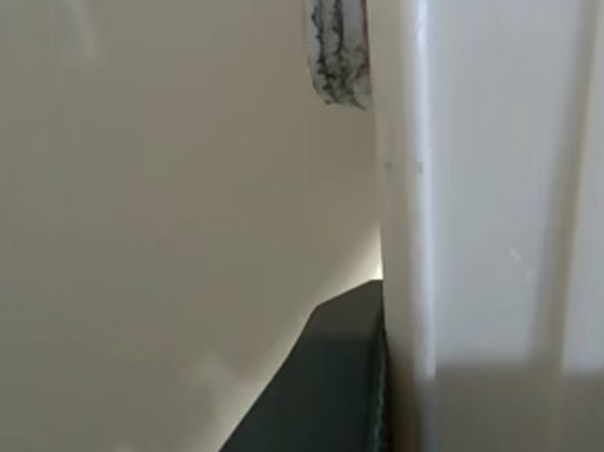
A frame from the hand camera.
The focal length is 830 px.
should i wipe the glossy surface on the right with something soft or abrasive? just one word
soft
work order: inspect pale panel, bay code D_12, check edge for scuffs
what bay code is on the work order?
the bay code is D_12.
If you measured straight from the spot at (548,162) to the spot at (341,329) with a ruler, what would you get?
2.4 cm
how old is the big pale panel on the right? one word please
unknown
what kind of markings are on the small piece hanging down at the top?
dark, cracked-looking streaks
